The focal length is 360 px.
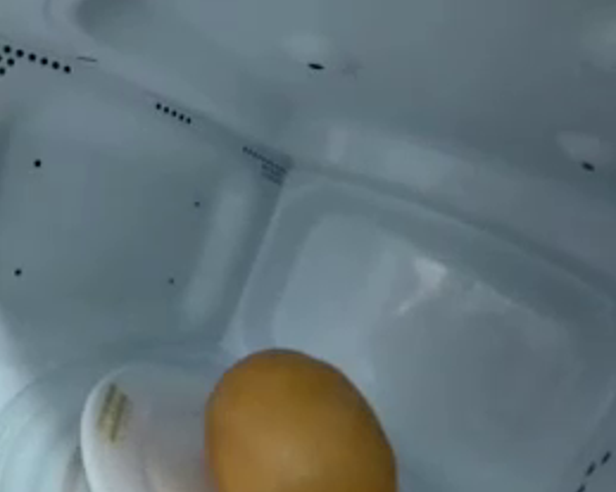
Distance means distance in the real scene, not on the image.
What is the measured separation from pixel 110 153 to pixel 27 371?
13.9cm

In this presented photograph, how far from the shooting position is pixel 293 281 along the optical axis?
313mm

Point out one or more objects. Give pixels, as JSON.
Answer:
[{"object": "orange", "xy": [303, 440]}]

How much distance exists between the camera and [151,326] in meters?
0.258

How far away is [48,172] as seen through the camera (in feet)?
0.500

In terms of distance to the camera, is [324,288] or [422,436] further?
[324,288]

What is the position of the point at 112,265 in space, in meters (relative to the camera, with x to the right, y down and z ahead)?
(-0.125, 0.008, 0.213)

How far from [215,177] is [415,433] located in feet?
0.765

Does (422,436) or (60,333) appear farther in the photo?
(422,436)

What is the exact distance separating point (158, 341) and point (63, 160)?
164mm

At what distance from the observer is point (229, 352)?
319 millimetres

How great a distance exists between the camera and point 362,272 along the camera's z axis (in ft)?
0.943

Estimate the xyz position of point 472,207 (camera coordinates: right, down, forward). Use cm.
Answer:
(10.0, -2.5, 23.3)

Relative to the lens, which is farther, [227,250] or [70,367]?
[227,250]

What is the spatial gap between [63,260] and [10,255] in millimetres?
35

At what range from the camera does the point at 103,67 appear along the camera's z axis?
0.151 meters

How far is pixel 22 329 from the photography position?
0.160m

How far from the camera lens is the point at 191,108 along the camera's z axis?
20.2 cm
